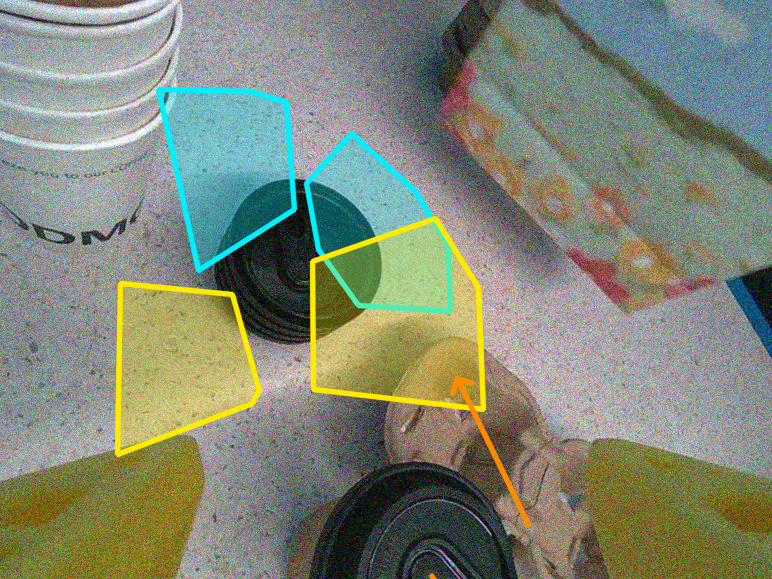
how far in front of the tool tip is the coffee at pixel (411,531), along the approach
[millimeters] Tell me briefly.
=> 48mm in the pointing direction.
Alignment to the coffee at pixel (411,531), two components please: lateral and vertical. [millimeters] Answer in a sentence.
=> Slide 7mm to the right and 89mm down.
